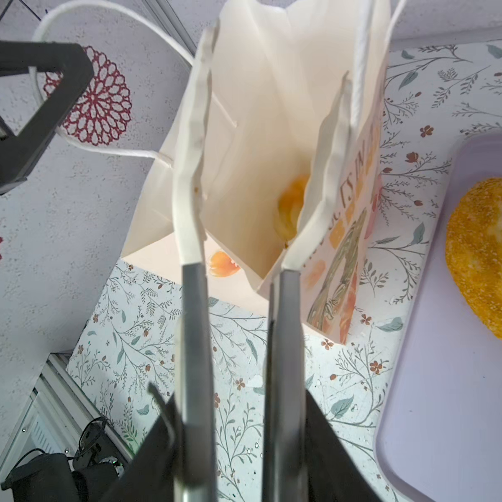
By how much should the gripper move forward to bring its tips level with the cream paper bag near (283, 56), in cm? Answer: 20.9 cm.
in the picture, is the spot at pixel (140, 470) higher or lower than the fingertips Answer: The spot at pixel (140, 470) is lower in the picture.
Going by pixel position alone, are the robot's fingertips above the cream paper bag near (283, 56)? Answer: No.
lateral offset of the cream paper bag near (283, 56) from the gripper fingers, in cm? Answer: 3.6 cm to the right or so.
